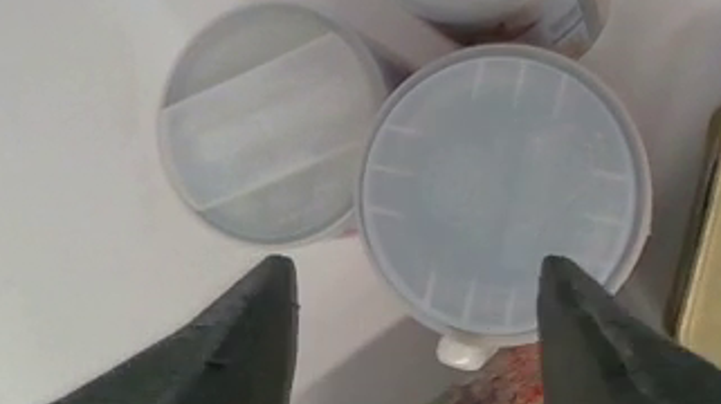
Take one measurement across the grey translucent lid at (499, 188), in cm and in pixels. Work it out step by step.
Real span: about 6.4 cm
Endpoints: (374, 262), (622, 117)
Span in pixels = sqrt((622 - 374)^2 + (262 - 117)^2) = 287 px
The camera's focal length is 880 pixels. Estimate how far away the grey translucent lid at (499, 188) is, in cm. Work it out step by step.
Distance from the camera = focal length * real span / span in pixels = 880 * 6.4 / 287 = 19.6 cm
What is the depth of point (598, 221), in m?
0.188
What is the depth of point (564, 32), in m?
0.275
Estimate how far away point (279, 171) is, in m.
0.228
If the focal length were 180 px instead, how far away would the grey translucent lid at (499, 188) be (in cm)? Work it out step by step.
Distance from the camera = focal length * real span / span in pixels = 180 * 6.4 / 287 = 4.0 cm
